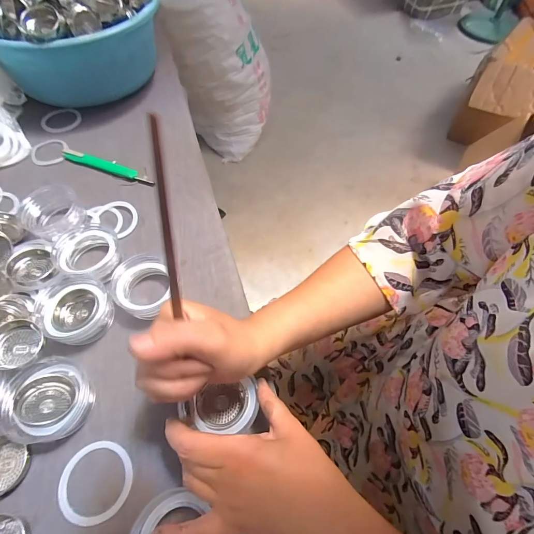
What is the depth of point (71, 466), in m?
0.27
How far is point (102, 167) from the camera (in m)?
0.45
